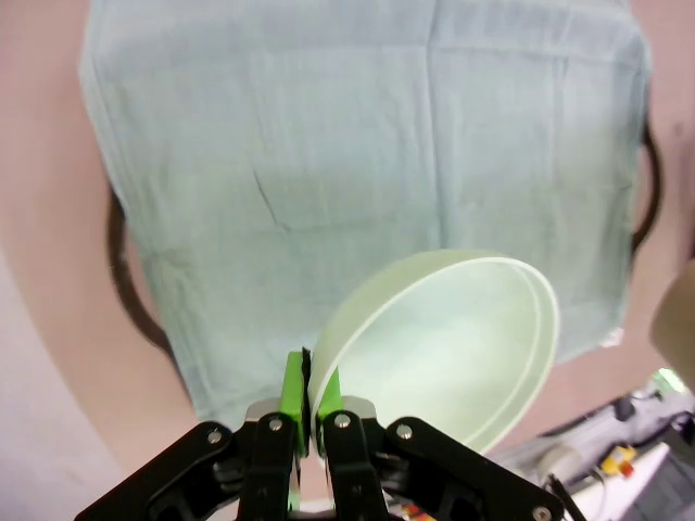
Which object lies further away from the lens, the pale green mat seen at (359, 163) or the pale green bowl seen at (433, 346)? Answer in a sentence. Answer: For the pale green mat seen at (359, 163) versus the pale green bowl seen at (433, 346), the deeper object is the pale green mat.
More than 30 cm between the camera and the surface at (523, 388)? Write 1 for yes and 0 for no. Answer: 0
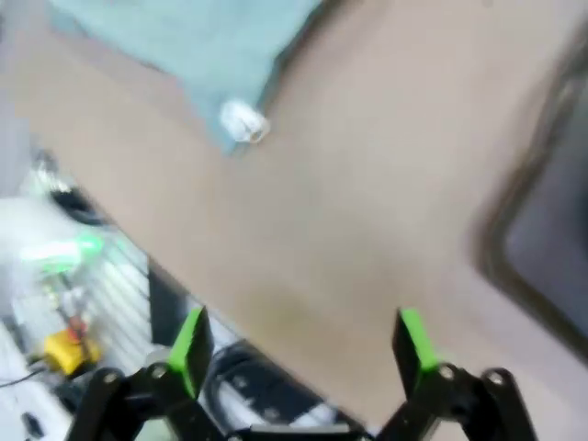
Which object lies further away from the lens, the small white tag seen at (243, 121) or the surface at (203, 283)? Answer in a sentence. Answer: For the small white tag seen at (243, 121) versus the surface at (203, 283), the deeper object is the surface at (203, 283).
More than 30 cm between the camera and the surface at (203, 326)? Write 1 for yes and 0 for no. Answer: 0
